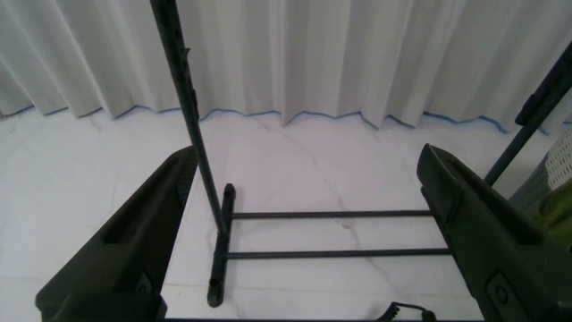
Question: What's the depth to the spot at pixel x=405, y=208, in cm?
Answer: It's roughly 101.1 centimetres from the lens.

Question: closest to cam between the spot at pixel x=20, y=244 and the spot at pixel x=140, y=141?
Answer: It looks like the spot at pixel x=20, y=244 is nearer.

Question: Measure the spot at pixel x=20, y=244 to the spot at pixel x=140, y=141, straight line. Report lengths in cm.
Answer: About 53.3 centimetres apart.

Question: Is the spot at pixel x=459, y=59 located more distant from the camera compared to the spot at pixel x=199, y=240? True or false?
Answer: true

Question: Need depth of the spot at pixel x=265, y=63 from the camera. Report lengths in cm.
Answer: Depth: 120.2 centimetres.

